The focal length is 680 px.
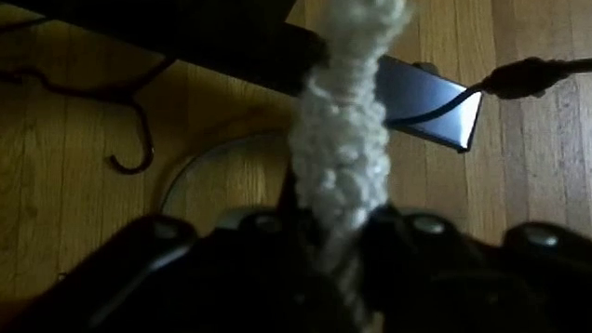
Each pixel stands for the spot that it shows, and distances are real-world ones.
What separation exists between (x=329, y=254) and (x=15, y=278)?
0.758 metres

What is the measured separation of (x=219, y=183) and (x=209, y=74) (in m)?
0.144

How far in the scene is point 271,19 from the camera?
2.152 feet

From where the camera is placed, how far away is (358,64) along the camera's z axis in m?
0.140

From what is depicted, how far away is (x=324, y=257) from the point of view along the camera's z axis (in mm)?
146

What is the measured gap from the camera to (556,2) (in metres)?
0.995

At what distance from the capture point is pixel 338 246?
0.476 ft

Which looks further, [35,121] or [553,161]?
[553,161]

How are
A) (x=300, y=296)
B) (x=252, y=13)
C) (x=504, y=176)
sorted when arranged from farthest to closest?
(x=504, y=176), (x=252, y=13), (x=300, y=296)

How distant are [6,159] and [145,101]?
192 mm

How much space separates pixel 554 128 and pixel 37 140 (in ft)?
2.222

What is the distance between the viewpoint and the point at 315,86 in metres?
0.147

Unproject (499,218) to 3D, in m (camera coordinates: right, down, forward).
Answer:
(0.256, 0.064, 0.936)

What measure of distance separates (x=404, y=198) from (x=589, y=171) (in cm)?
25.1

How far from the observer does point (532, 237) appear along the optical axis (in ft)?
0.437

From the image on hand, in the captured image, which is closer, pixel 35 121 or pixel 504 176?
pixel 35 121

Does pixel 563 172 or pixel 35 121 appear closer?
pixel 35 121

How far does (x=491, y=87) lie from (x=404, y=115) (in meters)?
0.201

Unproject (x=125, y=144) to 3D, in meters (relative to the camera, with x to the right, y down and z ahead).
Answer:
(-0.219, -0.028, 0.853)

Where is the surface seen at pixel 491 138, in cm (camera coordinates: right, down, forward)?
(25.2, -3.9, 94.8)

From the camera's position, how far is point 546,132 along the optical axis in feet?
3.162

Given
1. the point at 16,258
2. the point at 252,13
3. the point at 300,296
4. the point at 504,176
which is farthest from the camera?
the point at 504,176

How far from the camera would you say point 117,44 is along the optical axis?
866 mm
